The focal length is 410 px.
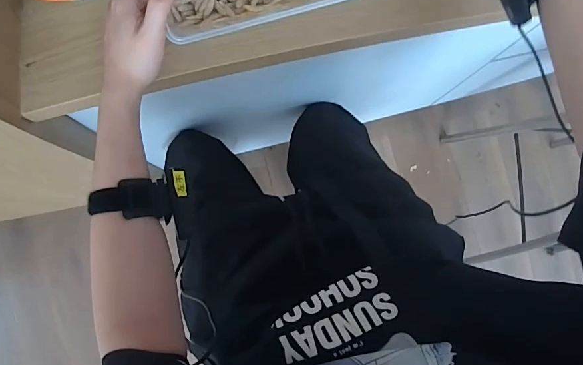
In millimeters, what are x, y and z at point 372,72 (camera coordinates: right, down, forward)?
(164, -219, 793)

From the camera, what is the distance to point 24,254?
46.64 inches

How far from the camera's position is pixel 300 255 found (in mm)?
462

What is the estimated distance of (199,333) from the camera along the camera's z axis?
46.5 cm

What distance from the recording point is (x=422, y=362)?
0.277 m

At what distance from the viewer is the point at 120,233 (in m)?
0.334

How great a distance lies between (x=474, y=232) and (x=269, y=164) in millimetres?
705

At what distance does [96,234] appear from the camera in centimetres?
33.5

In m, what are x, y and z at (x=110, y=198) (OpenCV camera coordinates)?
(-0.160, 0.020, 0.342)

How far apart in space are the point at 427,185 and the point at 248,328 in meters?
0.998

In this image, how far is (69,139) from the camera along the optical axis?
48.6cm

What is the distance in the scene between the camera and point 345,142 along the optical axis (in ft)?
2.311

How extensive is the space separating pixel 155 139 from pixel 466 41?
25.83 inches

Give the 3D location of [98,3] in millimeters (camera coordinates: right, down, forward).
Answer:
(-224, -189, 395)

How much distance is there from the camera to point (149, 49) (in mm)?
330
